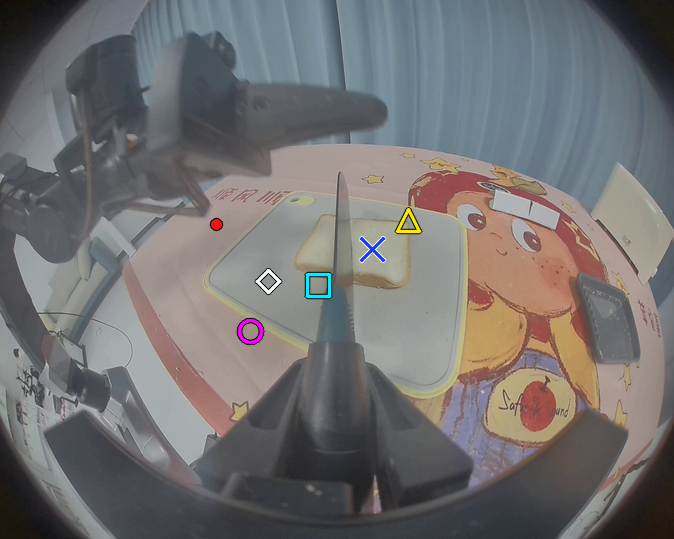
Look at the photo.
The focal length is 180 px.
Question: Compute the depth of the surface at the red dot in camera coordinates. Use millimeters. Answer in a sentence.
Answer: The surface at the red dot has a depth from the camera of 270 millimeters.

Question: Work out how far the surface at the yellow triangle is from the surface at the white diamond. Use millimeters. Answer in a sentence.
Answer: The estimated distance from the surface at the white diamond to the surface at the yellow triangle is 170 millimeters.

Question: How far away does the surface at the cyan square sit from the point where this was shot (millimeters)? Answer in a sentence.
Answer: The range from the camera to the surface at the cyan square is 161 millimeters.

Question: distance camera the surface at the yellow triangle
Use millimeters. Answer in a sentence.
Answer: The surface at the yellow triangle appears at a camera distance of 203 millimeters.

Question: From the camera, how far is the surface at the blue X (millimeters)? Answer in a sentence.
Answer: The surface at the blue X is at a depth of 163 millimeters.

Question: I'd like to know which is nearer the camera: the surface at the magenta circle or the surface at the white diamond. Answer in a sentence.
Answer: Of the surface at the magenta circle and the surface at the white diamond, the one in front from the camera's view is the surface at the magenta circle.

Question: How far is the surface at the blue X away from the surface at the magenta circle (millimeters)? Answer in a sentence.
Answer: The actual distance between the surface at the blue X and the surface at the magenta circle is close to 130 millimeters.

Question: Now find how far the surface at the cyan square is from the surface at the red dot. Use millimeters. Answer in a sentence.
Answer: Measured in 3D, the distance from the surface at the red dot to the surface at the cyan square is 235 millimeters.

